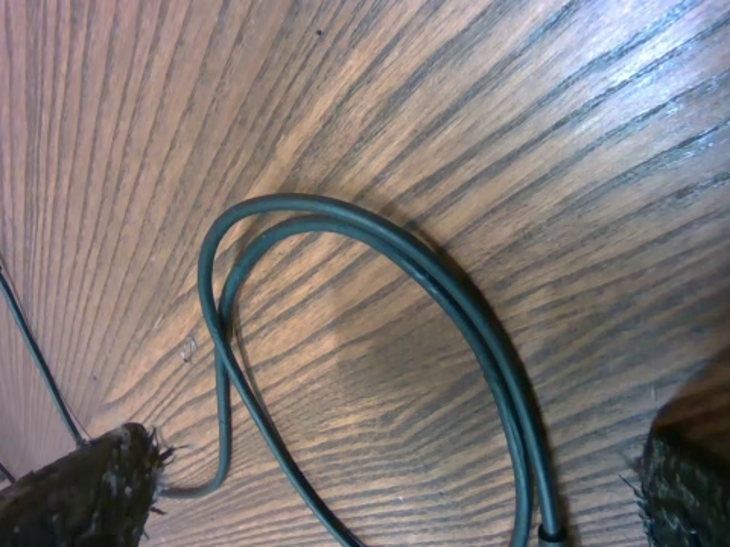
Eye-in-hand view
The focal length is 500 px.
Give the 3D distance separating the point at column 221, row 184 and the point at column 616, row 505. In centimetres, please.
roughly 13.0 centimetres
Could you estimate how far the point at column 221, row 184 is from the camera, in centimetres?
I'd estimate 14.6 centimetres.
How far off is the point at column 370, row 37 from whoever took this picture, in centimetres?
Somewhere near 9.9 centimetres.
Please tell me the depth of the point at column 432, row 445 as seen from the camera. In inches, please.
Its depth is about 5.2 inches.
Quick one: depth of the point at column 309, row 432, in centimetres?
I'd estimate 16.7 centimetres.
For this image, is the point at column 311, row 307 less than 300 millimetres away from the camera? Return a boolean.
True
